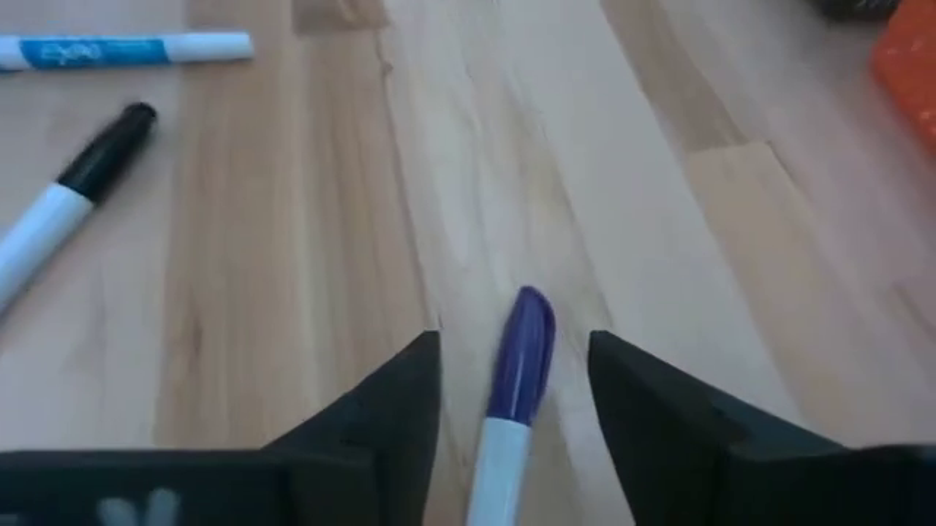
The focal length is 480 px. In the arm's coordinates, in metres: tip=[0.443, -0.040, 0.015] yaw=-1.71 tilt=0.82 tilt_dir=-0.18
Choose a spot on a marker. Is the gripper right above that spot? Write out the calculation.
Marker: pixel (53, 218)
Where the gripper would land: (503, 370)
Error right in the image ~ -0.135 m
Error up in the image ~ 0.043 m
Image right, in the arm's axes = (cos(yaw), sin(yaw)) = (cos(-1.71), sin(-1.71)) = (-0.139, -0.990)
Image up, in the arm's axes = (-sin(yaw), cos(yaw)) = (0.990, -0.139)
Move = error right * image right + error up * image up = -0.135 * (-0.139, -0.990) + 0.043 * (0.990, -0.139) = (0.061, 0.128) m
New position = tip + move = (0.443, -0.040) + (0.061, 0.128) = (0.504, 0.088) m
Distance to move = sqrt(0.061**2 + 0.128**2) = 0.142 m
Lined up (within 0.02 m)? 0.142 >= 0.02, so no
